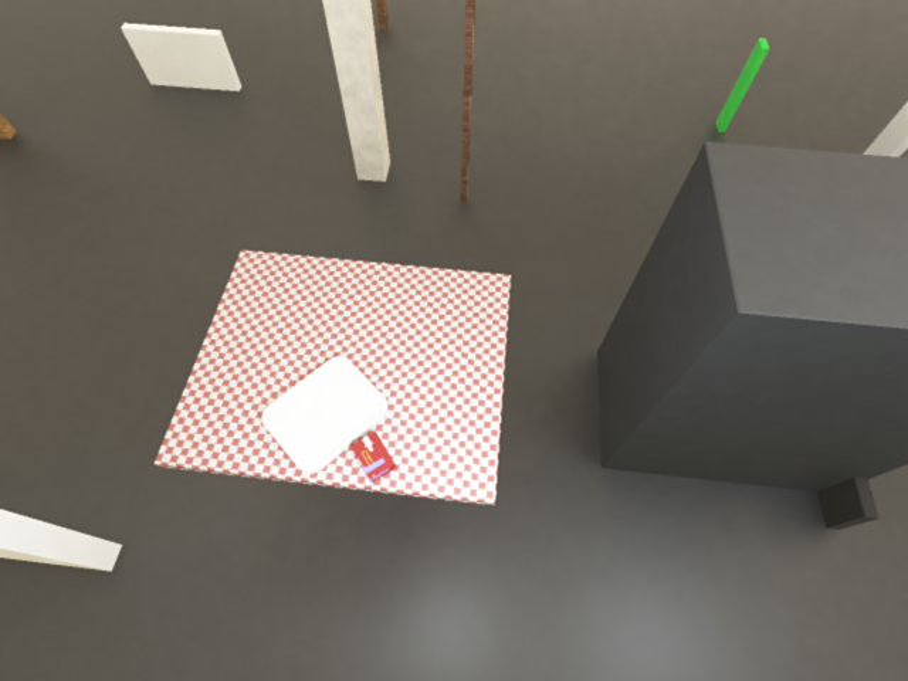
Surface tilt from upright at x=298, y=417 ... 90 deg
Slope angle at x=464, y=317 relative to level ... 0 deg
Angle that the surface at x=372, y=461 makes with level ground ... 0 deg
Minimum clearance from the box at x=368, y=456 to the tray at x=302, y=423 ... 1.5cm
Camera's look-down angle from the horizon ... 60 deg
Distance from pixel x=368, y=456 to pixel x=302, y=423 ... 18.3cm
